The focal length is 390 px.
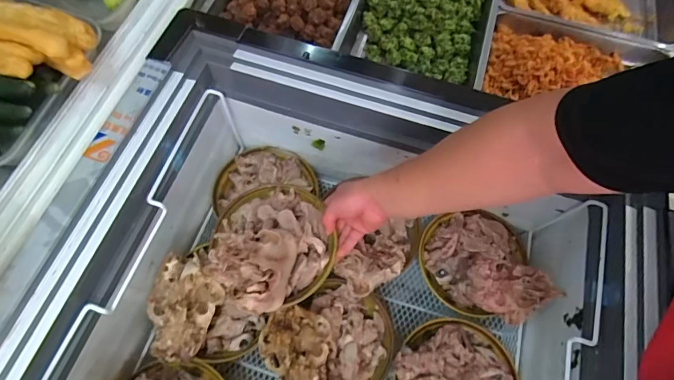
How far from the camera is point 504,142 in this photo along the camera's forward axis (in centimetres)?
39.4

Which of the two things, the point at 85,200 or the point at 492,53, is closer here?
the point at 85,200

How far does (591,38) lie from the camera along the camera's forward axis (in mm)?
721

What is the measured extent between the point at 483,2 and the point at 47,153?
779 mm

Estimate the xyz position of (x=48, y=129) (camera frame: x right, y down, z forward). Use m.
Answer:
(-0.396, -0.083, 0.539)

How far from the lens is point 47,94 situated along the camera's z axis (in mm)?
507

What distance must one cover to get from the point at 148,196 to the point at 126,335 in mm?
219

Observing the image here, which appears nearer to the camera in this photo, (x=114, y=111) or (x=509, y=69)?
(x=114, y=111)

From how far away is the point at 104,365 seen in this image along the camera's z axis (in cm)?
57.1

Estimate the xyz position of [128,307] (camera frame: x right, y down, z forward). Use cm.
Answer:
(-31.3, 17.6, 58.8)

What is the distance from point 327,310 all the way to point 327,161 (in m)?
0.27

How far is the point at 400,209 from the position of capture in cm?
53.2

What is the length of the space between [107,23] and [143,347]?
528 millimetres

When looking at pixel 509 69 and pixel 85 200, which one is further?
pixel 509 69

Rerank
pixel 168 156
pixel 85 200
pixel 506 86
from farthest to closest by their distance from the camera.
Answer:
pixel 506 86 > pixel 168 156 > pixel 85 200

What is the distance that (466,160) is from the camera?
43.1 centimetres

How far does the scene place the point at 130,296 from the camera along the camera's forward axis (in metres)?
0.58

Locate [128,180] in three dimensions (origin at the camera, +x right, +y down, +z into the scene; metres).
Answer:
(-0.288, -0.013, 0.540)

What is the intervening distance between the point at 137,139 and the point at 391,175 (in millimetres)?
358

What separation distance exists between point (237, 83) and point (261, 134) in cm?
12.8

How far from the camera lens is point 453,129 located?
23.47 inches

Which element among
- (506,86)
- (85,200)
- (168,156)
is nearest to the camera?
(85,200)

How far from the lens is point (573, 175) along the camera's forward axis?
37.5 cm
